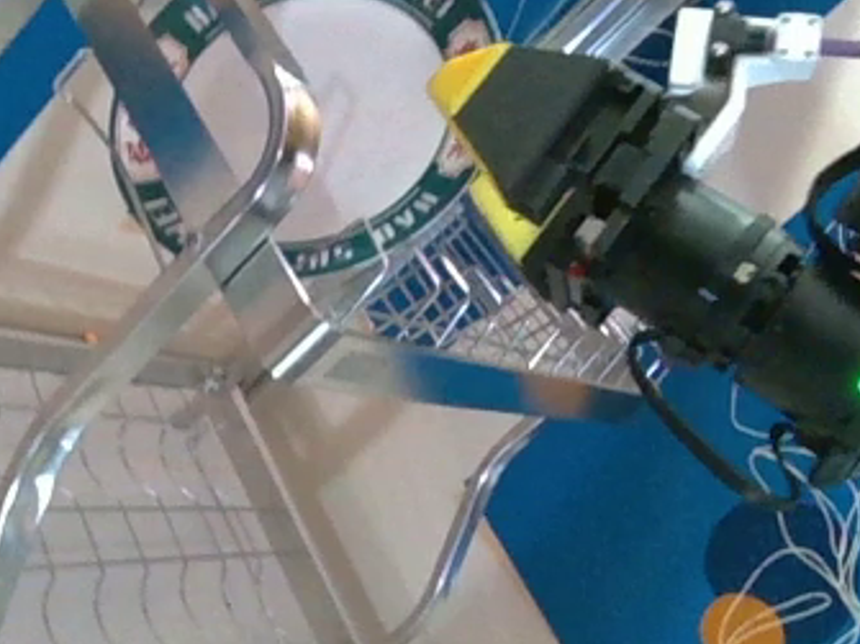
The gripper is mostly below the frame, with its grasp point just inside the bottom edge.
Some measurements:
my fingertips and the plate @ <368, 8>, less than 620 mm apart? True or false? true
